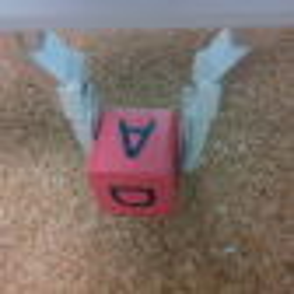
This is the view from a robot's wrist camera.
The small reddish-pink lettered cube measures 34 millimetres across.
The distance between the lens and the small reddish-pink lettered cube is 151 millimetres.
